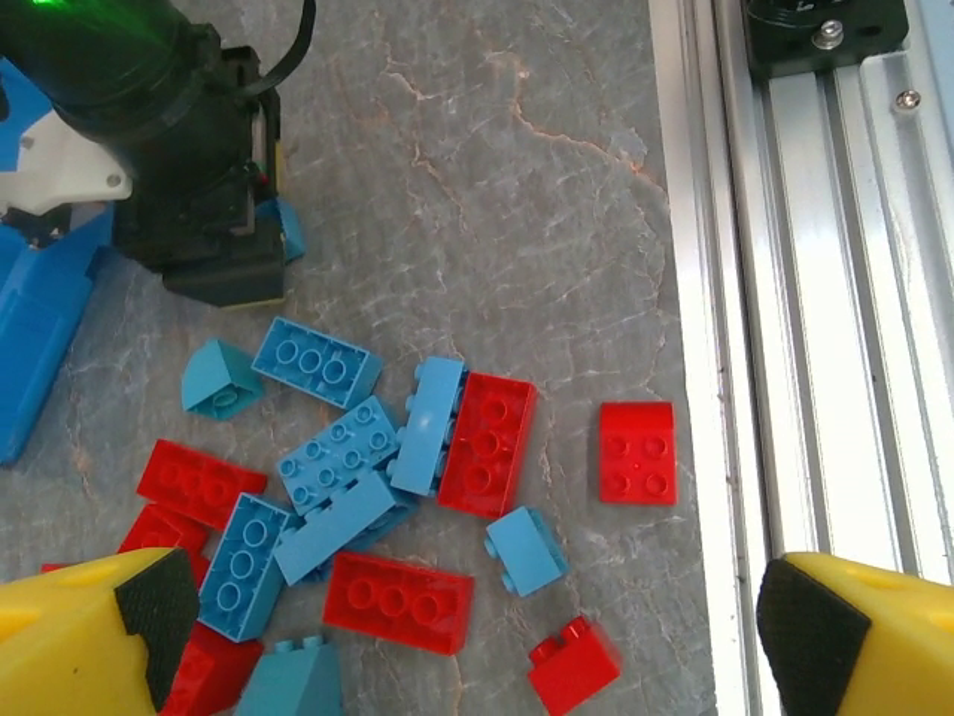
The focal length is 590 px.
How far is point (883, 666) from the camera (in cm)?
6.7
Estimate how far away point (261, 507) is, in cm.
30.1
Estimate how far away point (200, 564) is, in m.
0.31
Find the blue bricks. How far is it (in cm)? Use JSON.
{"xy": [313, 361], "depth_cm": 31.8}
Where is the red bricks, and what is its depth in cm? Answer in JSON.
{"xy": [485, 443], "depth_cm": 27.5}
